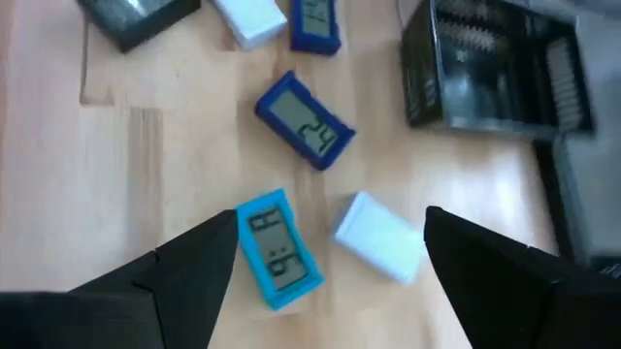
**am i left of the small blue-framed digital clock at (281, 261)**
No

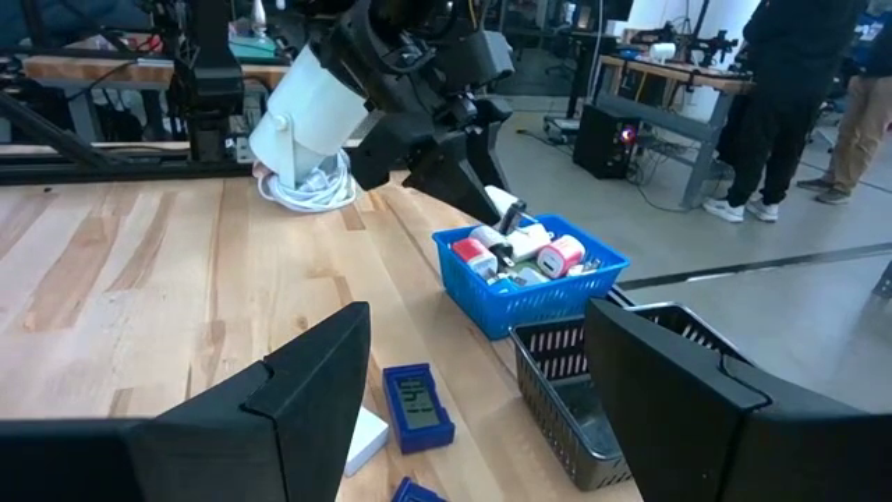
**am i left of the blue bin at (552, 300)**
Yes

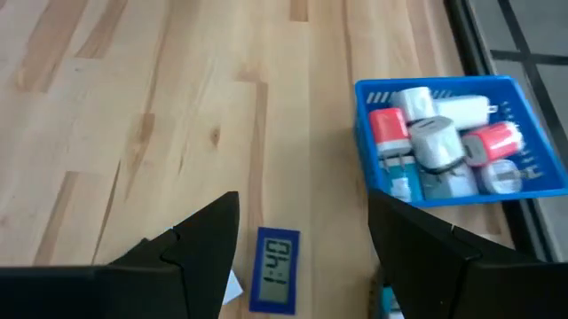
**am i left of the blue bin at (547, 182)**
Yes

